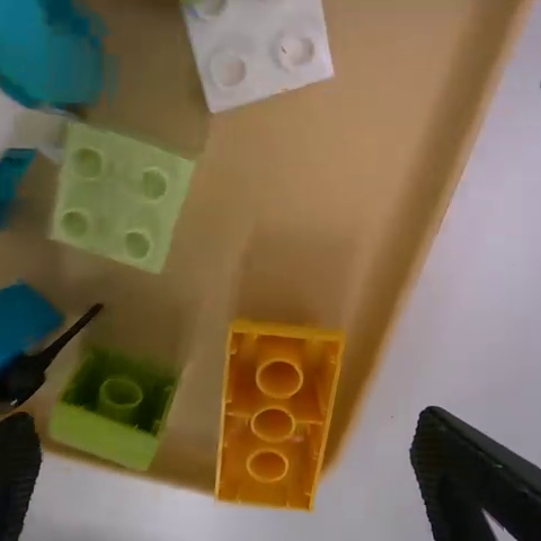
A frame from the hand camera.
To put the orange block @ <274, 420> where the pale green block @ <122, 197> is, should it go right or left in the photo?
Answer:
left
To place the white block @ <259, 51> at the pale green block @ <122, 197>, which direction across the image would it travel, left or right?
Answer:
left
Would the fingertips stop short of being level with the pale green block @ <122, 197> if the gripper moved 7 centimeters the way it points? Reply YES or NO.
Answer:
NO
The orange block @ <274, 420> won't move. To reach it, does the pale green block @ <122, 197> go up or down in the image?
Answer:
down
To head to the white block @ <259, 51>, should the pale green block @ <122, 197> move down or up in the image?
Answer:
up
